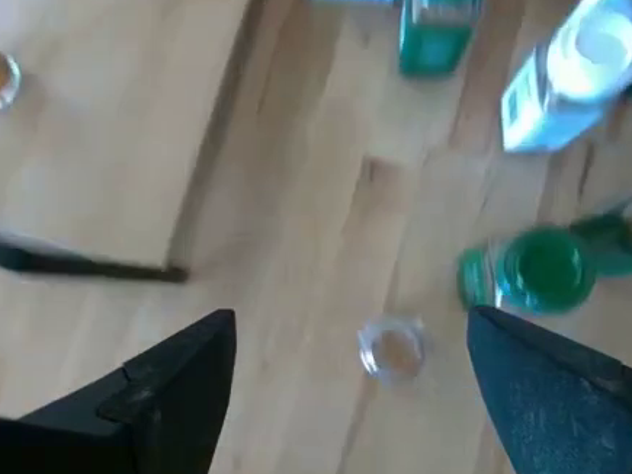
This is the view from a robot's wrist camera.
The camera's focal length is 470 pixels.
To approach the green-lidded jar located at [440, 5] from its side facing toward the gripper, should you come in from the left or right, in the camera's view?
Left.
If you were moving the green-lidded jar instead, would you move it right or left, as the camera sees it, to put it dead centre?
Left.
